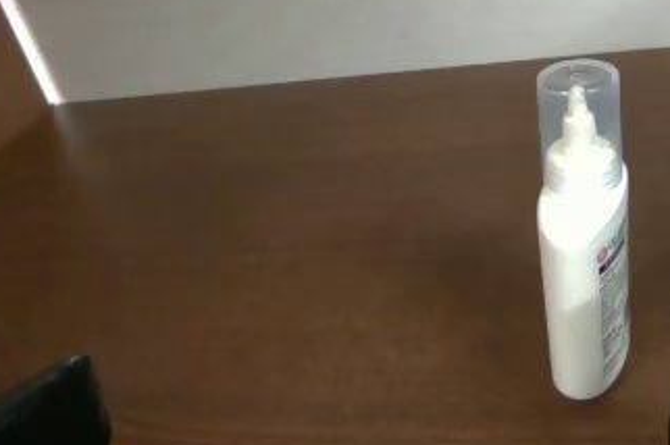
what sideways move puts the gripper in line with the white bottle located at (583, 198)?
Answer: 2.1 in right
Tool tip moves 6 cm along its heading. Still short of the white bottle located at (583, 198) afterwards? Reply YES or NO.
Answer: YES
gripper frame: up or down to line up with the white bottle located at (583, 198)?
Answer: down
